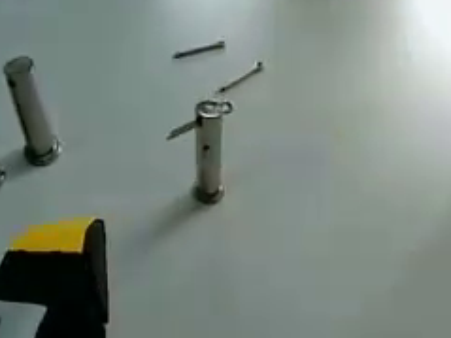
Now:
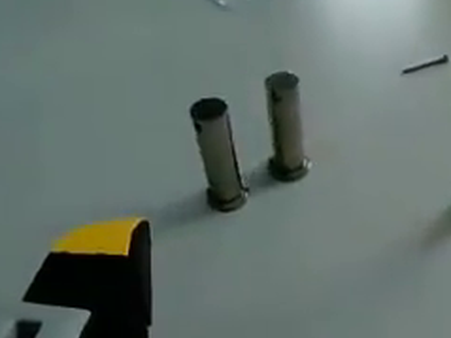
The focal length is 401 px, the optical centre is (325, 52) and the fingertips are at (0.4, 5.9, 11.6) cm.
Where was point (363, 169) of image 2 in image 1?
[109, 154]
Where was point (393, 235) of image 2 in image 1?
[129, 221]
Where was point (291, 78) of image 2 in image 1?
[28, 62]
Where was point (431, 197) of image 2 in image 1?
[168, 184]
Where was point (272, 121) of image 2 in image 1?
[16, 105]
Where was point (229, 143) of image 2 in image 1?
out of view
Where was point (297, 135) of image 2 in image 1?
[41, 118]
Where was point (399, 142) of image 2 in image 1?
[150, 128]
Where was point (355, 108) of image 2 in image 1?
[122, 92]
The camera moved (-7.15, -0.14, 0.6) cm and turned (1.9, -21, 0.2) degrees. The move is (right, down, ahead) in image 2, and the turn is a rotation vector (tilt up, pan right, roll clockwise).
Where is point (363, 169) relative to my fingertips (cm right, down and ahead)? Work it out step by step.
Match in image 1: (109, 154)
Lens distortion: too large to triangulate
Depth by eye ≈ 24.6 cm
Right of the camera ≈ 2.4 cm
Down from the camera ≈ 7.4 cm
Offset = (right, down, depth) - fingertips = (2.4, 7.4, 24.6) - (0.4, 5.9, 11.6) = (2.0, 1.5, 13.0) cm
Would closing now pinch that exact spot? no
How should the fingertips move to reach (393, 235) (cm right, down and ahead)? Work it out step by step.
Match in image 1: (129, 221)
Lens distortion: too large to triangulate
Depth by eye ≈ 20.0 cm
Right of the camera ≈ 3.7 cm
Down from the camera ≈ 9.9 cm
Offset = (right, down, depth) - fingertips = (3.7, 9.9, 20.0) - (0.4, 5.9, 11.6) = (3.3, 4.0, 8.4) cm
Would closing now pinch that exact spot? no
